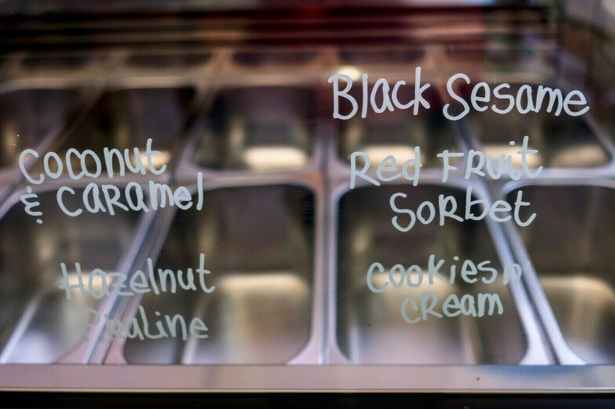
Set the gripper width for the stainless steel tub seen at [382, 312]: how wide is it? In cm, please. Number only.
16.7

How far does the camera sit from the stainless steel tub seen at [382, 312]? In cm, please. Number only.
68.9

